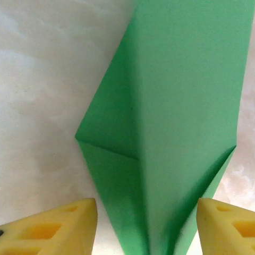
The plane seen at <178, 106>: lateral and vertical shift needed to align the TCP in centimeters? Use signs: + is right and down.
[+1.6, -3.6]
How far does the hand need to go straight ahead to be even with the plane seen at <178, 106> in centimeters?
3.6
